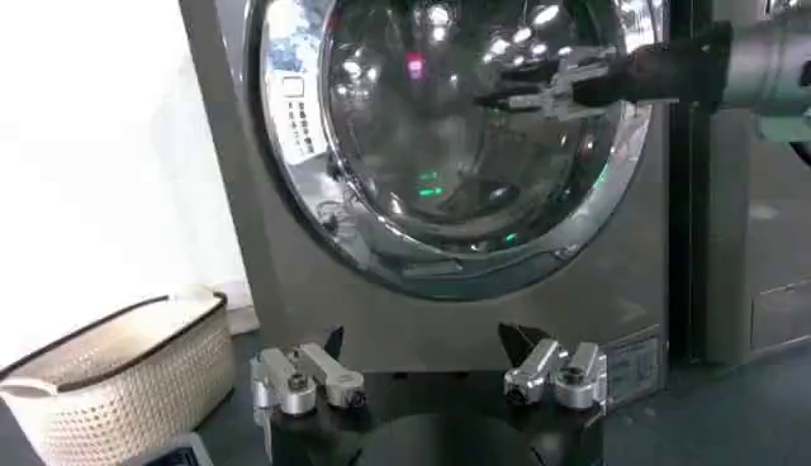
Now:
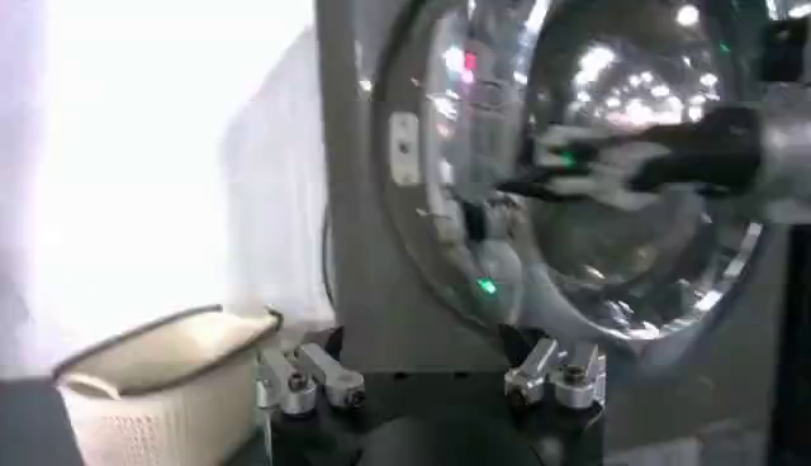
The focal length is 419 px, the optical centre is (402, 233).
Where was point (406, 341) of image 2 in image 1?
[322, 309]
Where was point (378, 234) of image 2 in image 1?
[278, 212]
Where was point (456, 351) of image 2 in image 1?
[373, 312]
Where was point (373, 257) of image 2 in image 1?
[277, 235]
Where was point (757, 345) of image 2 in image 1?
[651, 270]
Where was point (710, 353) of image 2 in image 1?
[611, 284]
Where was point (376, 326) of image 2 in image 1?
[292, 298]
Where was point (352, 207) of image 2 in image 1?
[249, 189]
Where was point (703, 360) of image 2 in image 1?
[606, 290]
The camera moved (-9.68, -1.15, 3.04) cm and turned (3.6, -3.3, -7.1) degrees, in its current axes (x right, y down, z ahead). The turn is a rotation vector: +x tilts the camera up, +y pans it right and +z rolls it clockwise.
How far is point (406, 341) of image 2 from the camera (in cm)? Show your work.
In image 1: (322, 309)
Lens distortion: small
Without the rotation = (322, 309) rotated by (-3.6, 3.3, 7.1) degrees = (335, 327)
Disparity in x = 335 - 406 = -71 px
Pixels from centre = 335 - 402 = -67 px
Depth = (focal length * move right - pixels from centre * move ahead) / disparity = (419 * (-9.68) - (-67) * 3.04) / (-71) = (-4055.92 - (-203.68)) / (-71) = -3852.24 / (-71) = 54.3 cm
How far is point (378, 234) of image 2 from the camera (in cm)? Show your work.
In image 1: (278, 212)
Lens distortion: small
Without the rotation = (278, 212) rotated by (-3.6, 3.3, 7.1) degrees = (306, 225)
Disparity in x = 306 - 378 = -72 px
Pixels from centre = 306 - 402 = -96 px
Depth = (focal length * move right - pixels from centre * move ahead) / disparity = (419 * (-9.68) - (-96) * 3.04) / (-72) = (-4055.92 - (-291.84)) / (-72) = -3764.08 / (-72) = 52.3 cm
